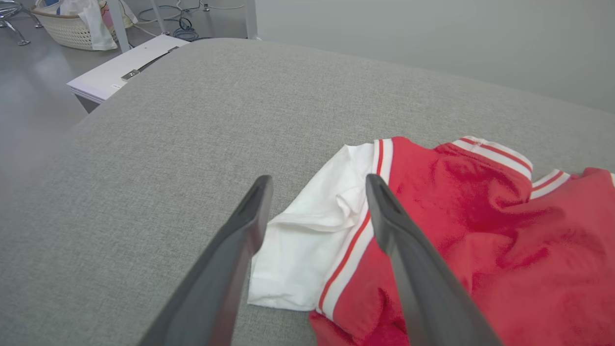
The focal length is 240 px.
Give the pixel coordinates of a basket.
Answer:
(69, 22)

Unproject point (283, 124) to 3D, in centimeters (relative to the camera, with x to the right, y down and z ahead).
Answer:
(-2.5, -5.1, 24.6)

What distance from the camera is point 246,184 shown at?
0.202 metres

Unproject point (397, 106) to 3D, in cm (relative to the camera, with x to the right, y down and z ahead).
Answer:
(10.5, -7.9, 27.7)

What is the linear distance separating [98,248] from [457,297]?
21.8cm

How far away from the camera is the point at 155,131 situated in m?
0.238

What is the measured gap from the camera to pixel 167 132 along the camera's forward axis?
0.237 m

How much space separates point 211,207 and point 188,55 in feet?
0.888

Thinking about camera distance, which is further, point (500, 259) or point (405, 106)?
point (405, 106)

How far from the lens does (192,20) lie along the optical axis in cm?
126.0

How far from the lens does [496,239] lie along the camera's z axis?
0.161 metres

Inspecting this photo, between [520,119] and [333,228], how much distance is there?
0.290 meters

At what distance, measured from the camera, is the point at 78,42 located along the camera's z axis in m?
0.928

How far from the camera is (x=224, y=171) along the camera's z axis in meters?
0.209

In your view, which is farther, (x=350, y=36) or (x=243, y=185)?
(x=350, y=36)

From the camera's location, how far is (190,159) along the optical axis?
21.6 centimetres

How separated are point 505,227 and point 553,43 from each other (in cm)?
56.4

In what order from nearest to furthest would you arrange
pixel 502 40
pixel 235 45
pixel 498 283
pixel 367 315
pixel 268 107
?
1. pixel 367 315
2. pixel 498 283
3. pixel 268 107
4. pixel 235 45
5. pixel 502 40
